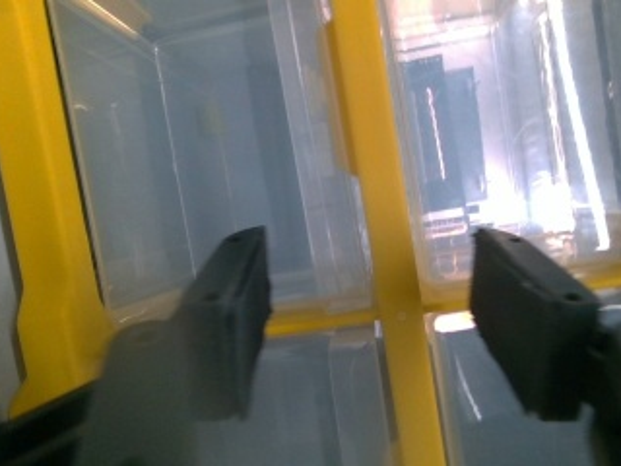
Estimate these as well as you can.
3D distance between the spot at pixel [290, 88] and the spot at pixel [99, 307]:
8.4 cm
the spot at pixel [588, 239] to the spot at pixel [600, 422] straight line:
6.1 cm
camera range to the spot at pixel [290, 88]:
11.3 cm
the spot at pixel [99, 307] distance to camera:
12.7 cm
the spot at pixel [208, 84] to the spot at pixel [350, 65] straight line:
4.4 cm
